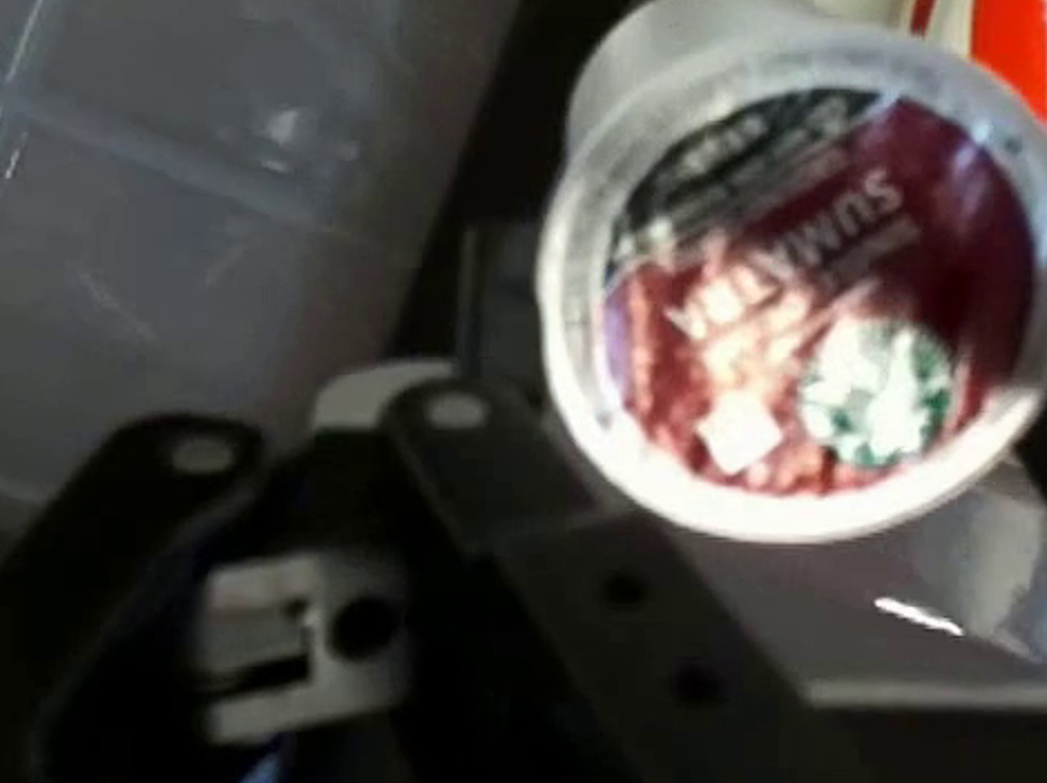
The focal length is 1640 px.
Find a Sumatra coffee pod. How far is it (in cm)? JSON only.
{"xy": [809, 250], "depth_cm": 15.2}
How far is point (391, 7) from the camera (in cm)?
48.1
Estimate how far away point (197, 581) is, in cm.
10.5
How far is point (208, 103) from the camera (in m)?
0.473
